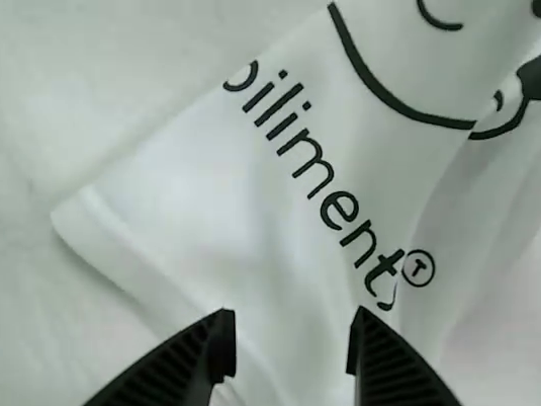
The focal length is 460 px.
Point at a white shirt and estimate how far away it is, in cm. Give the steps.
Position in the image: (272, 203)
Edges: (260, 54), (479, 280)
Size in the image = √((479 − 260)² + (280 − 54)²) = 315 px
Physical size ≈ 11.1 cm
Distance from the camera = focal length × physical size / size in the image = 460 × 11.1 / 315 = 16.2 cm
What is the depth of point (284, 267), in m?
0.17
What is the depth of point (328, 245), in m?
0.16
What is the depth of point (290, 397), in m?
0.19
